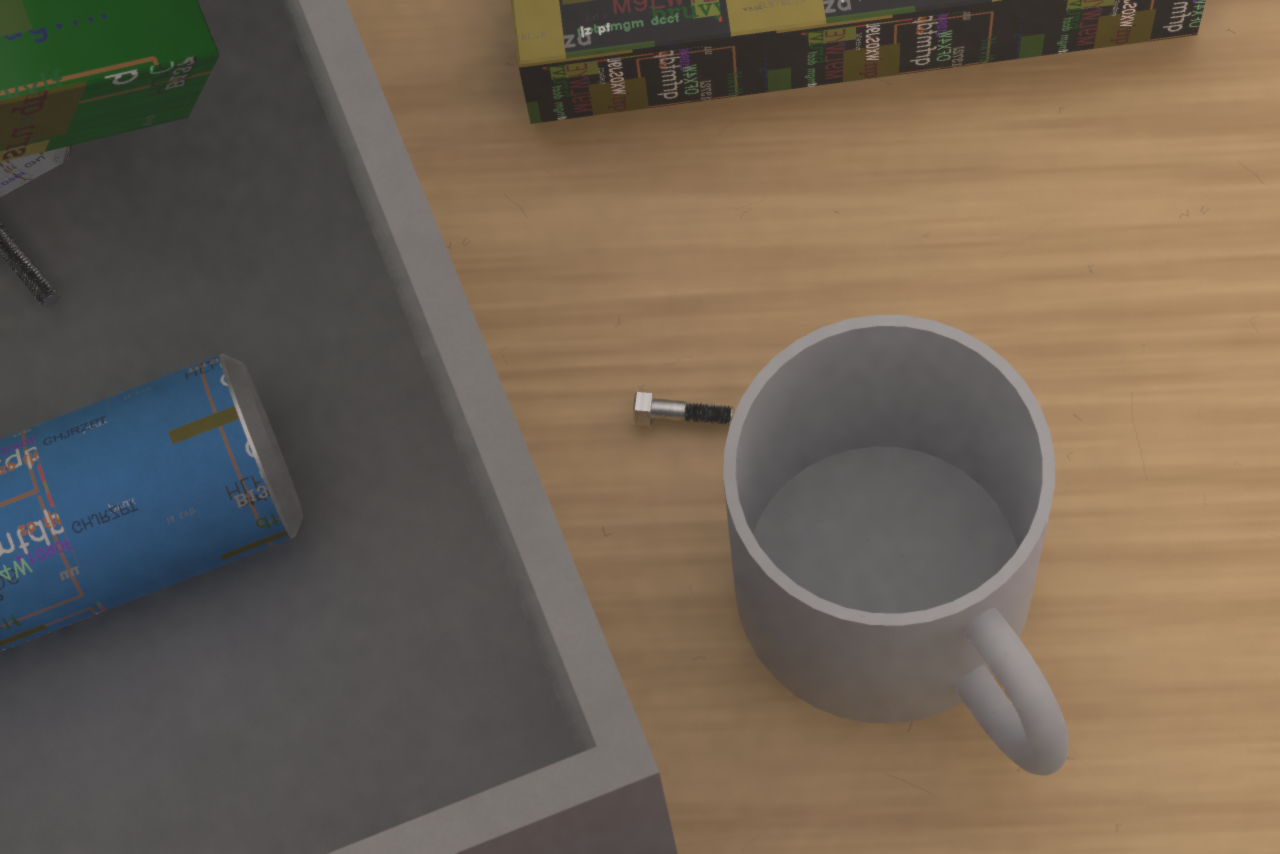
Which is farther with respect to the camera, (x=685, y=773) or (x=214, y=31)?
(x=214, y=31)

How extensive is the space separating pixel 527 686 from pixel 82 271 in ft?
0.594

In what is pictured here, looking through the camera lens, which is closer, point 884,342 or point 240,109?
point 884,342

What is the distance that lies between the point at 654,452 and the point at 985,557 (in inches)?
3.79

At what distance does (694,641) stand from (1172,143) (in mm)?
201

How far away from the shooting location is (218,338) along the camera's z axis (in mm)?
825

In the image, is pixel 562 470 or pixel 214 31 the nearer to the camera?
pixel 562 470

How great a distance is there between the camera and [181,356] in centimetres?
82.4

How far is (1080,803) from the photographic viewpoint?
0.766m

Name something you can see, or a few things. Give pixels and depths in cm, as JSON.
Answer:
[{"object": "bolt", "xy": [676, 410], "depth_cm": 80.4}]

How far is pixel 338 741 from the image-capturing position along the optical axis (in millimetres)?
781

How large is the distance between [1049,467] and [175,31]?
245mm

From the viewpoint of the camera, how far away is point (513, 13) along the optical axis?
0.817 meters

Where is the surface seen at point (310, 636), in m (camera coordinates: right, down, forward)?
(-0.090, 0.057, 0.792)

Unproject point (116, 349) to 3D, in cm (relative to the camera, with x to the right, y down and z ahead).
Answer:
(-14.9, -2.2, 82.6)

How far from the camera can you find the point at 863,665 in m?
0.727

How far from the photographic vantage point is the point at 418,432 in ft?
2.662

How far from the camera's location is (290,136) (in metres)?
0.847
